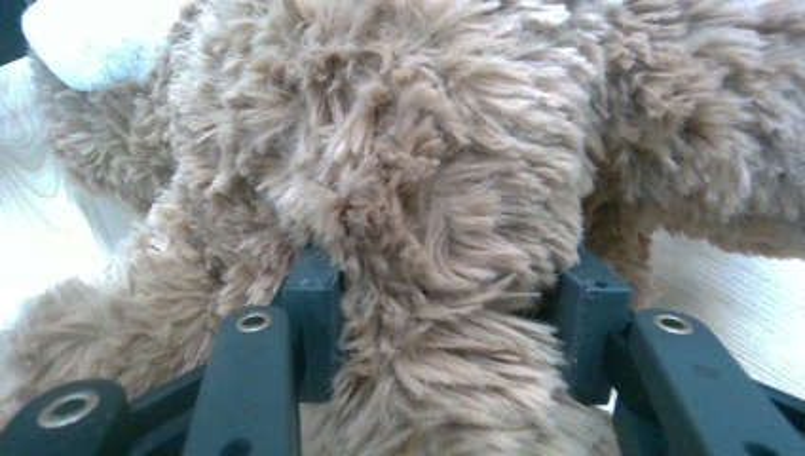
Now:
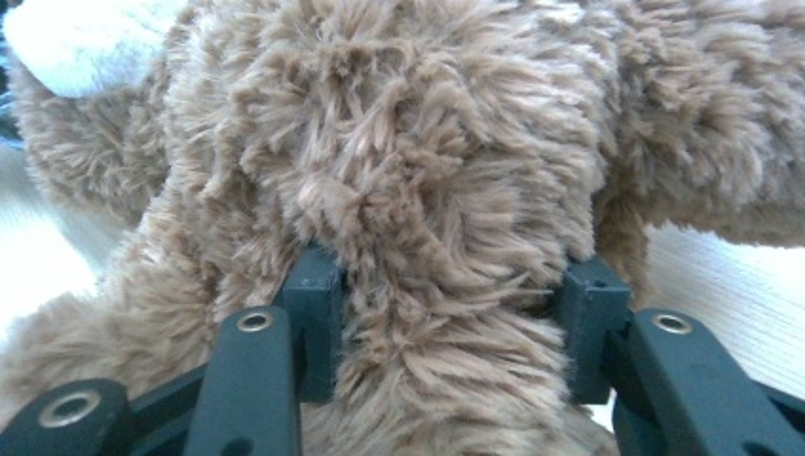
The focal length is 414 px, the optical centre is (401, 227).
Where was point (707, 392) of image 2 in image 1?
on the gripper
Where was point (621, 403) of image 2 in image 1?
on the gripper
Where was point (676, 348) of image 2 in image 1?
on the gripper
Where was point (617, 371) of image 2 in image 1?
on the gripper
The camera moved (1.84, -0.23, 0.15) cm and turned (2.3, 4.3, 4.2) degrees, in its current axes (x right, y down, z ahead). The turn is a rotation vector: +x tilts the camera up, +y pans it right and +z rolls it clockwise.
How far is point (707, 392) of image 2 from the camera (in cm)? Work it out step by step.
Match in image 1: it moves with the camera, so can't triangulate
Depth by eye ~ 5.3 cm
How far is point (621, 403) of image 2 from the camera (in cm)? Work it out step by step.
Match in image 1: it moves with the camera, so can't triangulate
Depth by eye ~ 7.1 cm
